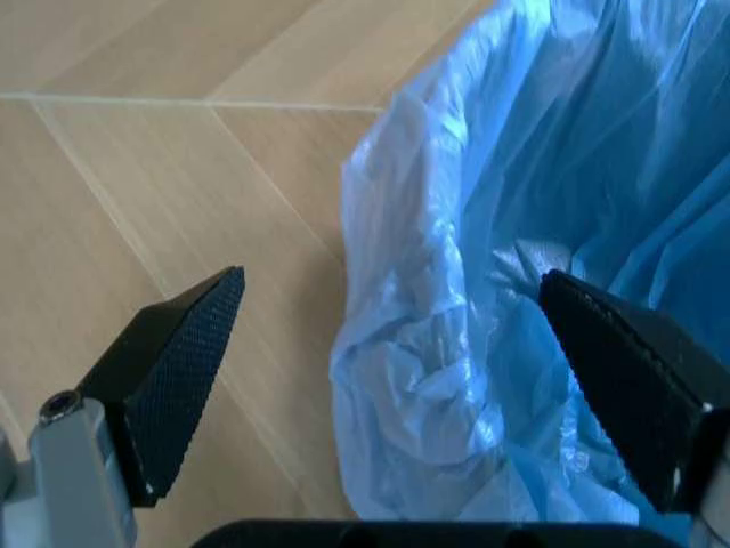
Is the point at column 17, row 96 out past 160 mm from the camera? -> yes
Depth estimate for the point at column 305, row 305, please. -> 344 mm
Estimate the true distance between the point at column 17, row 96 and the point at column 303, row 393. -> 392 mm
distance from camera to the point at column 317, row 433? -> 310 mm
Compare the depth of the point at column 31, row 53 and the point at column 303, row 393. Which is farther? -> the point at column 31, row 53
